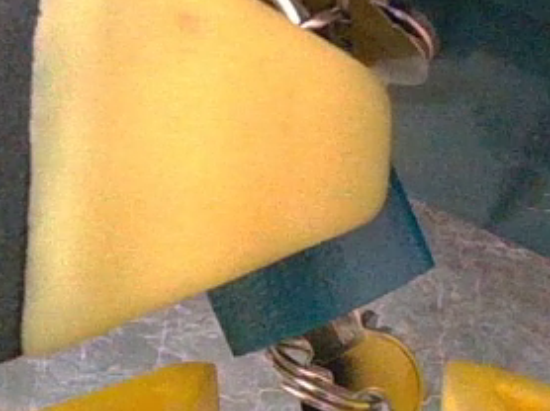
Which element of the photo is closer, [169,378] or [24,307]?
[24,307]

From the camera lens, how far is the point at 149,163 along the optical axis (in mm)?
67

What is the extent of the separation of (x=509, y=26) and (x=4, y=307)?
5.9 cm

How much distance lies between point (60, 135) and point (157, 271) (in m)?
0.014

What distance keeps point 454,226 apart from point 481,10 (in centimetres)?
9.0

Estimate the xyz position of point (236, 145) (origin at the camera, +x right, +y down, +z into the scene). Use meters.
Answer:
(-0.003, -0.006, 0.071)

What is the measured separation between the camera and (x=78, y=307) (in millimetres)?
66

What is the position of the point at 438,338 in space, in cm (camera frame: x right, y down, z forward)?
(3.5, 2.9, 17.0)

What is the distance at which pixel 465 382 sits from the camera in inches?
3.32

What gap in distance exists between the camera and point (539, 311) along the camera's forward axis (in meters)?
0.163

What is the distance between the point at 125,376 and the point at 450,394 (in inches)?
4.80

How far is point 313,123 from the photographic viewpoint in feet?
0.251

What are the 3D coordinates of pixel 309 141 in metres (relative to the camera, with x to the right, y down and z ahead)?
(0.003, -0.006, 0.076)

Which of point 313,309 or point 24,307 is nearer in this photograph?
point 24,307

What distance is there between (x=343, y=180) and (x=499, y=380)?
0.028 m

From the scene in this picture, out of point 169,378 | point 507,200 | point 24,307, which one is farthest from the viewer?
point 507,200

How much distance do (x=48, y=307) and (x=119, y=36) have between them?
23mm

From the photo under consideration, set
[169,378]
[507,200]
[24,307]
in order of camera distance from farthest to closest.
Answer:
[507,200] → [169,378] → [24,307]

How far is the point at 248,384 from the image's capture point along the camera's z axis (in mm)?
184

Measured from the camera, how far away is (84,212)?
65mm

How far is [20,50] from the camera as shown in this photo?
6.2cm

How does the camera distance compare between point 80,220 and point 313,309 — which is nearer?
point 80,220

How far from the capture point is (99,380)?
0.196m
